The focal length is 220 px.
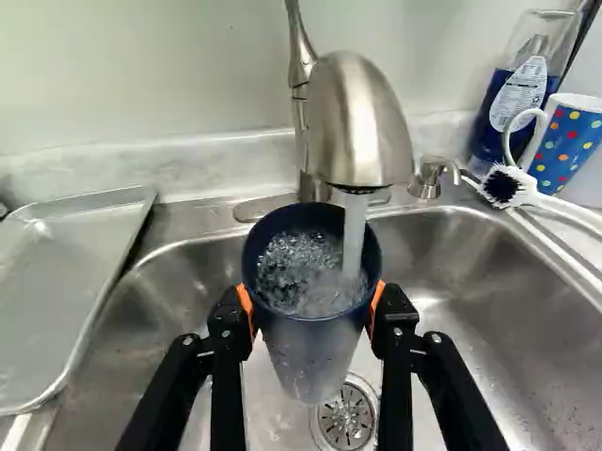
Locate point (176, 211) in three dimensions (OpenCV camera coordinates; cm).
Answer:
(-22.1, -3.8, 37.3)

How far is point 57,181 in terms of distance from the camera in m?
0.353

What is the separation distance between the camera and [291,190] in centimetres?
40.9

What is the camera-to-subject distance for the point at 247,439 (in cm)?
31.9

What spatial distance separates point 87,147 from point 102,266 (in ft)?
0.687

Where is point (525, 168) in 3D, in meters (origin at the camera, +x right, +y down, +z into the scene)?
(0.342, -0.105, 0.349)

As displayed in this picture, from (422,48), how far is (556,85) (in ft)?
0.691

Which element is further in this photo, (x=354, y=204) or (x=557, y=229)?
(x=557, y=229)

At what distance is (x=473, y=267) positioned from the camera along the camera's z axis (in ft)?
1.244

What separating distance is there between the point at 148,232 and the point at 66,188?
17.7cm

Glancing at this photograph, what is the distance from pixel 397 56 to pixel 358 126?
354 mm

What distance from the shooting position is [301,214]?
151 mm

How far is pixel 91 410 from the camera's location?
0.201 m

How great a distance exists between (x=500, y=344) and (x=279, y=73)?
543 mm

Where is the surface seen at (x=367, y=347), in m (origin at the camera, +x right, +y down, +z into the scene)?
(0.105, 0.204, 0.408)

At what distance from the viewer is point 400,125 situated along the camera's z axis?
0.345 ft

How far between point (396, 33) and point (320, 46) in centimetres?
11.5

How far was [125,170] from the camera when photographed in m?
0.363

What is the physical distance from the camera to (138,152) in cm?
35.2

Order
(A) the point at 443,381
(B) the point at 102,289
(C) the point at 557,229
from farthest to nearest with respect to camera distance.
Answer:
1. (C) the point at 557,229
2. (B) the point at 102,289
3. (A) the point at 443,381

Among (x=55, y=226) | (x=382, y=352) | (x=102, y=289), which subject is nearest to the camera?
(x=382, y=352)

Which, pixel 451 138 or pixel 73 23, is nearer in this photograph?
pixel 73 23

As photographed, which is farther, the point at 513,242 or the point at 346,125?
the point at 513,242
